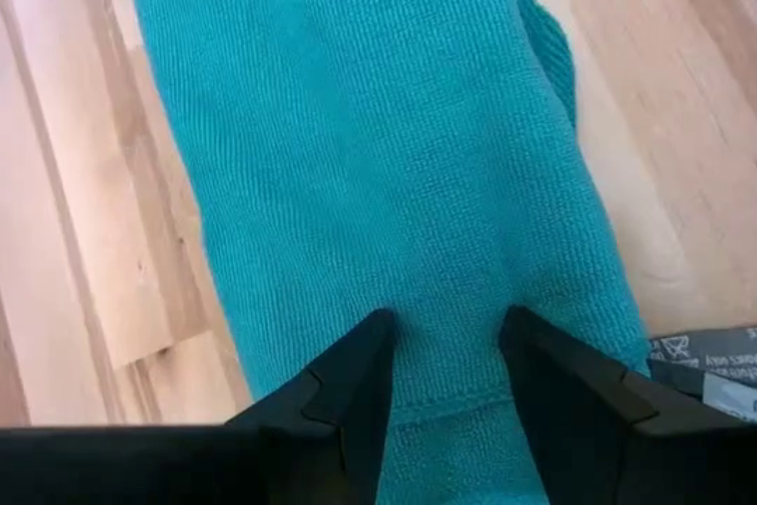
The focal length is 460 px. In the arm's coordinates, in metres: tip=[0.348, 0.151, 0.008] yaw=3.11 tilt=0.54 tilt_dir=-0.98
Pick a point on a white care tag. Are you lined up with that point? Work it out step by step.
White care tag: pixel (753, 403)
Going straight down, the gripper lands at: (459, 330)
Gap right in the image ≈ 0.064 m
Gap up in the image ≈ -0.014 m
Image right, in the arm's axes = (cos(yaw), sin(yaw)) = (cos(3.11), sin(3.11)) = (-1.000, 0.032)
Image up, in the arm's axes = (-sin(yaw), cos(yaw)) = (-0.032, -1.000)
Move = gap right * image right + gap up * image up = 0.064 * (-1.000, 0.032) + (-0.014) * (-0.032, -1.000) = (-0.064, 0.016) m
New position = tip + move = (0.348, 0.151) + (-0.064, 0.016) = (0.284, 0.167) m
Length of the move = sqrt((-0.064)^2 + 0.016^2) = 0.066 m
Lined up (within 0.02 m)? 0.066 >= 0.02, so no
